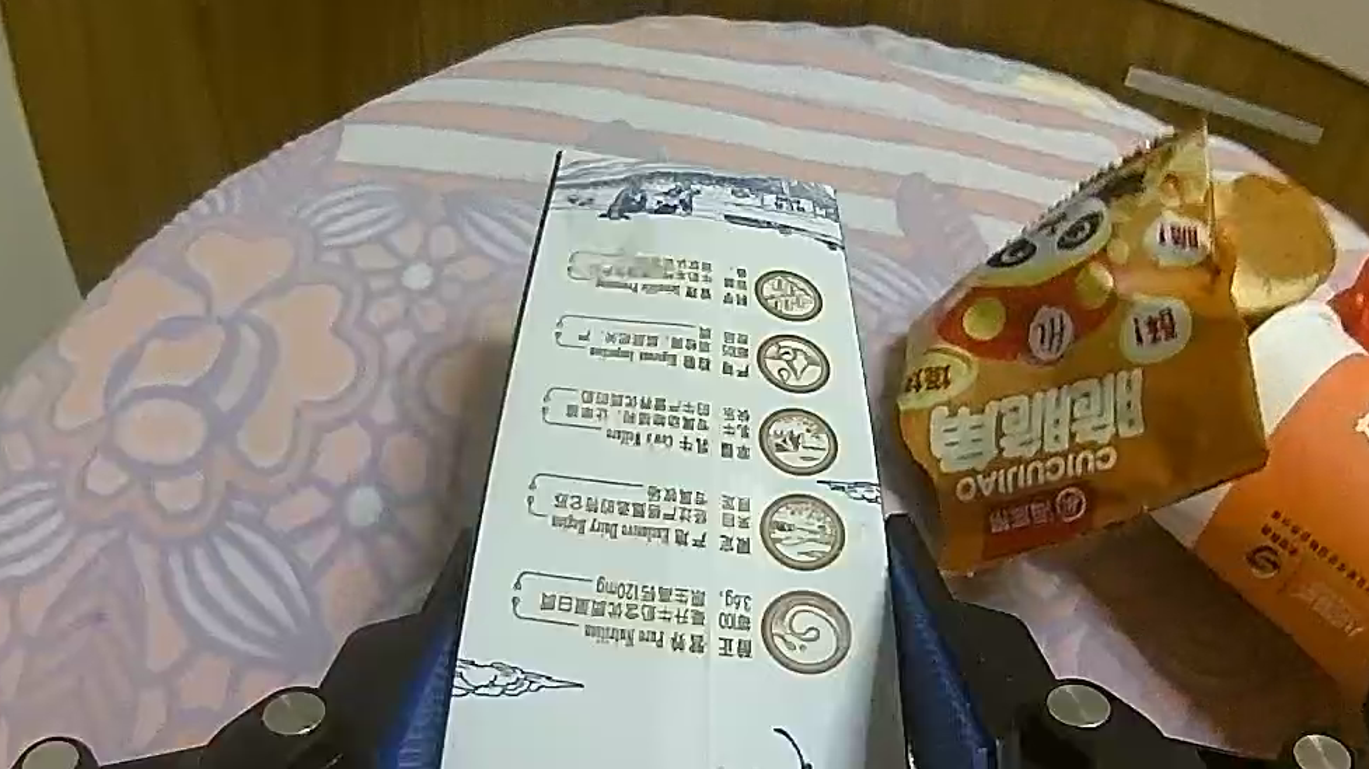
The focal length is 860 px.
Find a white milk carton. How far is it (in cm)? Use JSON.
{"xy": [671, 747], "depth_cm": 8.6}
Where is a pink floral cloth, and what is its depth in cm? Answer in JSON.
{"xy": [236, 462], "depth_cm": 15.7}
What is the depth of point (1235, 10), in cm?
34.6
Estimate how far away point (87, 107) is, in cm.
40.6
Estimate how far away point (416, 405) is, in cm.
17.7
